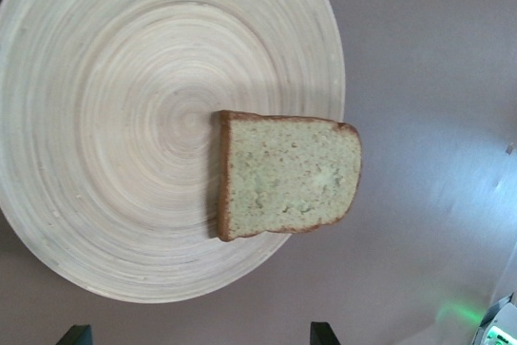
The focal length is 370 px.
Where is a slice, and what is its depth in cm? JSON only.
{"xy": [291, 188], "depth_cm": 34.1}
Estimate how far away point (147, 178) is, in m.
0.301
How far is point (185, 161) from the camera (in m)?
0.316
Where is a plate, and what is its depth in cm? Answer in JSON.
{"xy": [109, 148], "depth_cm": 27.4}
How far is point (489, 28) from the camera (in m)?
0.526
